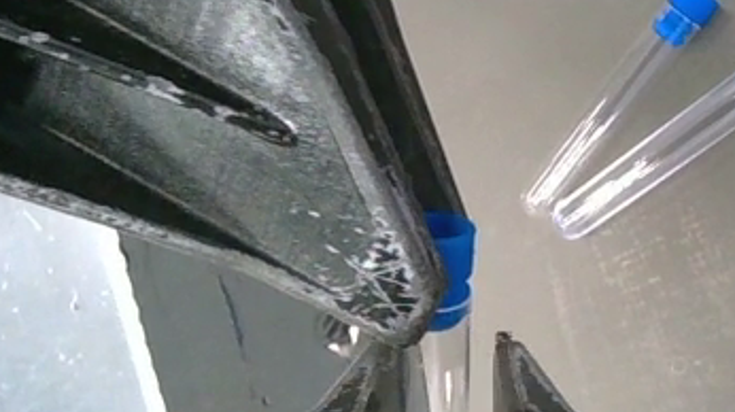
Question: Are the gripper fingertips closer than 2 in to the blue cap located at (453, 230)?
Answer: yes

